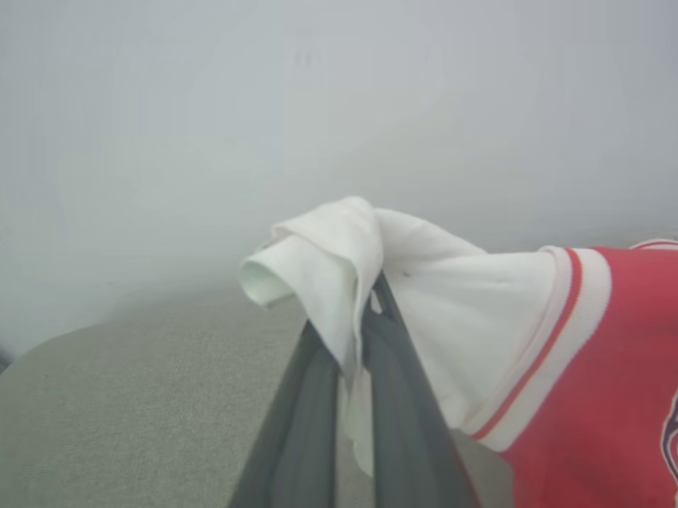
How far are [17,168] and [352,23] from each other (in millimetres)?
505

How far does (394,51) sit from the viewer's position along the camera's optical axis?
0.427 metres

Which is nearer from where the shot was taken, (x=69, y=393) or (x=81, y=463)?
(x=81, y=463)

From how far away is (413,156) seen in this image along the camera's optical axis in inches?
20.11

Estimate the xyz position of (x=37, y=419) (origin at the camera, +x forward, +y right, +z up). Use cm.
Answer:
(33.8, -28.2, -15.5)

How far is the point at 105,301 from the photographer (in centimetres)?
66.2

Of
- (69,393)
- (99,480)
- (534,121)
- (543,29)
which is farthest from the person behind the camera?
(534,121)

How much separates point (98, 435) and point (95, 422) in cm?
1.5

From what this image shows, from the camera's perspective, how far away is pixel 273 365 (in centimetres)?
35.6

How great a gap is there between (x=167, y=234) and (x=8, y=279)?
31.2cm

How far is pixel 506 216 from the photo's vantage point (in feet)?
1.916

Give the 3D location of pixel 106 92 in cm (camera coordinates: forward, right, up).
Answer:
(44.7, -29.4, 20.6)

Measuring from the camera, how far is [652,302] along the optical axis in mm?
138

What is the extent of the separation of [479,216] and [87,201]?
0.620 metres

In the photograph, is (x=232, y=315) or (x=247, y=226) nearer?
(x=232, y=315)

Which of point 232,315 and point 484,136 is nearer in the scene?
point 232,315

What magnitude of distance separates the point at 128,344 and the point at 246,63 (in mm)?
360

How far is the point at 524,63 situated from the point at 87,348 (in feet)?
2.124

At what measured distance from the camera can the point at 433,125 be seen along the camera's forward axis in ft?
1.588

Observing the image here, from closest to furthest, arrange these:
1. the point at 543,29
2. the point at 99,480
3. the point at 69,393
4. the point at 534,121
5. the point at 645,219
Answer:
1. the point at 99,480
2. the point at 69,393
3. the point at 543,29
4. the point at 534,121
5. the point at 645,219

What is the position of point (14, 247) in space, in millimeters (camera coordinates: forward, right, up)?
(585, -527, 11)

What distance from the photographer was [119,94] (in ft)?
1.475

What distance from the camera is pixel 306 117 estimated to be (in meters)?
0.473
